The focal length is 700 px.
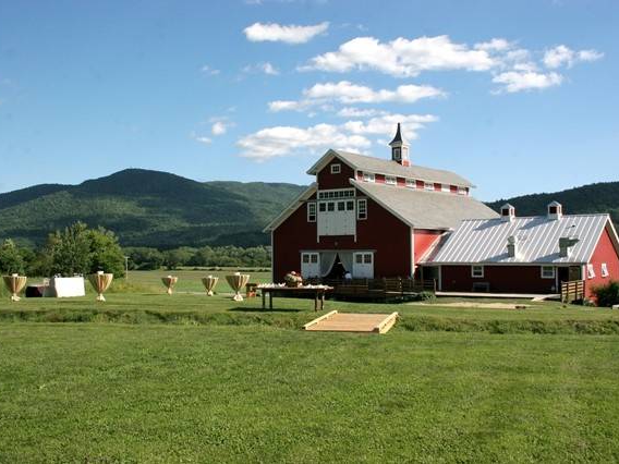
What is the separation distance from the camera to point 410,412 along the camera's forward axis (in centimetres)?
874

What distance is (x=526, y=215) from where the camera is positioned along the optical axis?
77.6 meters

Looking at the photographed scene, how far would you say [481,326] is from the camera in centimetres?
1822

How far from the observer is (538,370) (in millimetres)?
11270

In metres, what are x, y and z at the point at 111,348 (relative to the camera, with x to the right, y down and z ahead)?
(-3.96, 2.33, 14.04)

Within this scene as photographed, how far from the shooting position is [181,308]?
22180 mm

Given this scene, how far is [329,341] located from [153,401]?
19.3 feet

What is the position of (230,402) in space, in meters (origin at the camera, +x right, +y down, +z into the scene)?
(-1.05, 2.27, 9.31)

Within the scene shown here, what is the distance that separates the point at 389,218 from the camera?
123ft

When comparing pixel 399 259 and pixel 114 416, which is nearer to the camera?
pixel 114 416

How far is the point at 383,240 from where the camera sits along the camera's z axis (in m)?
37.7

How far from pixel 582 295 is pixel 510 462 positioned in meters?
28.0

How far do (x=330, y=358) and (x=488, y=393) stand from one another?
3.52m

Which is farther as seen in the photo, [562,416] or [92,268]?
[92,268]

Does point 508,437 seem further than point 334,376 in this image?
No

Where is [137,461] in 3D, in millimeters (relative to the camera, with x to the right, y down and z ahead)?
(-1766, 2361, 7204)

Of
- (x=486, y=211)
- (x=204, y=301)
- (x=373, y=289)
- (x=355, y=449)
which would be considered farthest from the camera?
(x=486, y=211)

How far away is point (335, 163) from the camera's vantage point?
39.8 metres

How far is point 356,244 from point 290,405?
2978 cm

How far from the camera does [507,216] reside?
130 ft

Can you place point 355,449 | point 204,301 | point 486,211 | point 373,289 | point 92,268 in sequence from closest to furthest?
point 355,449 < point 204,301 < point 373,289 < point 486,211 < point 92,268

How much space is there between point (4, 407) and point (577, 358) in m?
9.31

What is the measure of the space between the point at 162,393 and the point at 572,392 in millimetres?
5730
